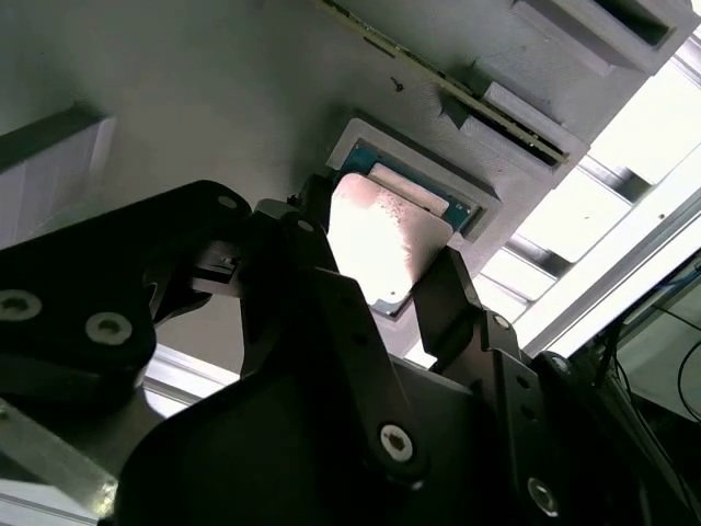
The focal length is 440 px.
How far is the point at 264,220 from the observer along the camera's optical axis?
0.384 ft

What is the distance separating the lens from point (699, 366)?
1.164m

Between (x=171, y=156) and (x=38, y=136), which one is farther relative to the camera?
(x=171, y=156)

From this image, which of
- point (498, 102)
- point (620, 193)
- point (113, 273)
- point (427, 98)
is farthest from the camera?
point (620, 193)

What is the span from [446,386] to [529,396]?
17 millimetres

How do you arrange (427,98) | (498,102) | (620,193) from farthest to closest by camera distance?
1. (620,193)
2. (427,98)
3. (498,102)

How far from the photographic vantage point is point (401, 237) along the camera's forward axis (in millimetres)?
148

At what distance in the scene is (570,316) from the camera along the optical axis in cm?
19.1

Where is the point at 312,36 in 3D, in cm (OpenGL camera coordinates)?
(-1.1, 6.6, -12.8)

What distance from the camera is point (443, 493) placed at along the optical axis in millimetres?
67

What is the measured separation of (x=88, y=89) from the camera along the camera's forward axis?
13.8 cm

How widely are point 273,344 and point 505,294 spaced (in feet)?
0.407

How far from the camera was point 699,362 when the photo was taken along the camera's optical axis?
115.3 cm

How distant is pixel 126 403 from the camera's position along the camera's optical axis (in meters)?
0.067

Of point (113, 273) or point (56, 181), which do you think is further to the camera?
point (56, 181)

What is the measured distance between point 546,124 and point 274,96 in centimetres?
8.1

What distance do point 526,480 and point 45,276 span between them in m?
0.085

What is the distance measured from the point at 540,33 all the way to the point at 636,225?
0.087 m

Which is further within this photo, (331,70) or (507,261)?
(507,261)

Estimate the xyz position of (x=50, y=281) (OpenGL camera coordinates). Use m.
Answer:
(-0.049, -0.004, -0.071)

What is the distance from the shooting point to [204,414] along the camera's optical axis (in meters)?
0.065

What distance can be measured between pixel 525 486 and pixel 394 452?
0.023 metres

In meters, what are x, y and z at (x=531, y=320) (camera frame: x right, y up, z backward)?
(0.082, -0.027, -0.194)
